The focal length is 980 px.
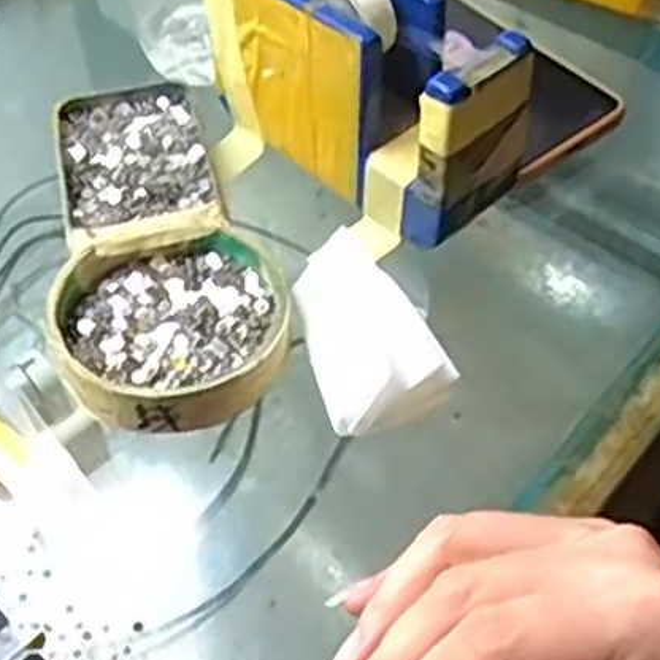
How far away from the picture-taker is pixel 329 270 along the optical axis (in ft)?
1.148

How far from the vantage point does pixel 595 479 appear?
1.070ft

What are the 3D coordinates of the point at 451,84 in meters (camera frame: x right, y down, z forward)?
(0.040, -0.081, 0.320)

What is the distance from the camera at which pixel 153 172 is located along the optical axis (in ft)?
1.308

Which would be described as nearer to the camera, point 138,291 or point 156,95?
point 138,291

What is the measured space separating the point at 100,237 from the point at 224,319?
0.058 metres

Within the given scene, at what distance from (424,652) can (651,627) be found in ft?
0.183

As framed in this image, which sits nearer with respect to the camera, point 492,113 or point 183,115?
point 492,113

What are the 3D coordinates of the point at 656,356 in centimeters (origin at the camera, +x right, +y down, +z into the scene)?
(11.9, 0.9, 35.5)

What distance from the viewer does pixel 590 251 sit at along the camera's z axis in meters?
0.610

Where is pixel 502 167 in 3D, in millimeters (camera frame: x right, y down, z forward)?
(65, -62, 367)

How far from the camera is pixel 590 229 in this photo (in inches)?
24.33

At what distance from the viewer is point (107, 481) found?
0.474 metres

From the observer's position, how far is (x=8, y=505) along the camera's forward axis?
0.996ft

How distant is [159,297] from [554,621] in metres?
0.189

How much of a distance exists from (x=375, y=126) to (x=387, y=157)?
1.3 cm

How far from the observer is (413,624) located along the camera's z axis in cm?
25.3

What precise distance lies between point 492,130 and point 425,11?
0.170 feet

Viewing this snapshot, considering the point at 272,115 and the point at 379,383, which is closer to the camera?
the point at 379,383

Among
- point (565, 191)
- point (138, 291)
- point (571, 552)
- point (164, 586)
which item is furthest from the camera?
point (565, 191)

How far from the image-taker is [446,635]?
0.786 ft

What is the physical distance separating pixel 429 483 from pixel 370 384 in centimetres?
20.2

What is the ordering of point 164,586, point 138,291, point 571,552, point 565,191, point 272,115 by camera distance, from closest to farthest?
point 571,552
point 138,291
point 272,115
point 164,586
point 565,191
